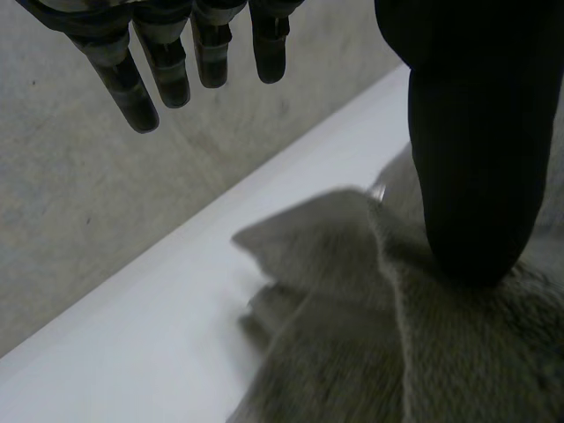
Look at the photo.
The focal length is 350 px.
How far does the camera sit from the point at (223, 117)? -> I'd estimate 25.8 in.
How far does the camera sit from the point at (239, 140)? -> I'd estimate 26.5 in.
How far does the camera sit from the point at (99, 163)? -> I'd estimate 22.8 in.
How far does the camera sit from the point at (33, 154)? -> I'd estimate 21.2 in.
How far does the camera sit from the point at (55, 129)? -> I'd estimate 21.6 in.
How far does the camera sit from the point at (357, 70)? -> I'd estimate 30.2 in.
